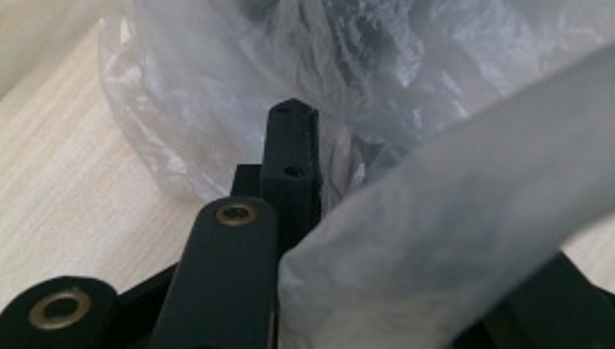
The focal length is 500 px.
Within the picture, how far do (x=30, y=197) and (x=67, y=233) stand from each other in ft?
0.05

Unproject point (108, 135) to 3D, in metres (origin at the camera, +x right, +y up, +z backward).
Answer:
(-0.061, 0.012, -0.149)

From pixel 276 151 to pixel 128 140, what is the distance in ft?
0.24

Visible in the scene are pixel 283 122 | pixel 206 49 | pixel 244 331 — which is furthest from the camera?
pixel 206 49

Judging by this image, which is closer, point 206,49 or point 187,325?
point 187,325

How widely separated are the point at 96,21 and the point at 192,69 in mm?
50

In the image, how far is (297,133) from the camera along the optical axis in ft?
0.32

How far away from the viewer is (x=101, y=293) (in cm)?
6.3

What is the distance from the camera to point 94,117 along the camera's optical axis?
15.1cm

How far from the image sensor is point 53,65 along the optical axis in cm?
15.4

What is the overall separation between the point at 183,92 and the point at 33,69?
0.191ft

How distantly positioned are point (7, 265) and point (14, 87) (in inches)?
2.16

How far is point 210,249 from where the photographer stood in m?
0.07

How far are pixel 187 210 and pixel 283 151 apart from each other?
0.194 ft

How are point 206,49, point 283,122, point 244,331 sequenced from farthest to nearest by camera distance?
point 206,49
point 283,122
point 244,331

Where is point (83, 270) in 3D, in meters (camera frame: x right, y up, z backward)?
(-0.063, -0.027, -0.140)

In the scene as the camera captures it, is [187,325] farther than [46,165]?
No

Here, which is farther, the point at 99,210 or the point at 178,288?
the point at 99,210

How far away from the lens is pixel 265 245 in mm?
70

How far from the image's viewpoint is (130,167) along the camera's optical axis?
14.7 centimetres

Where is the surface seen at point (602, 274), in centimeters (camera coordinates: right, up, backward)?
(8.2, -2.8, -13.9)

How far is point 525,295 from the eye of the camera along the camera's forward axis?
62mm

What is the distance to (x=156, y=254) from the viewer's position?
14.1 cm
